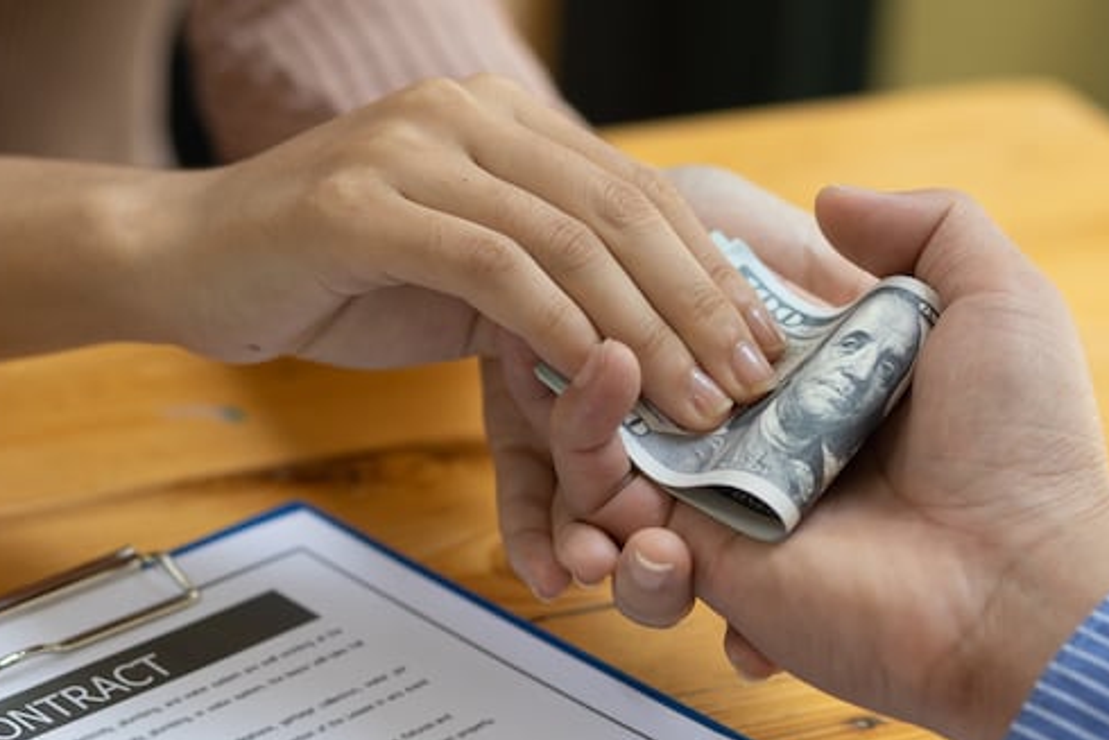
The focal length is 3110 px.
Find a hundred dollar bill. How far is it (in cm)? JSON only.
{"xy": [797, 408], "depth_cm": 72.3}
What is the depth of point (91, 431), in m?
0.842
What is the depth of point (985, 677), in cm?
68.2
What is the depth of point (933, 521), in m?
0.716
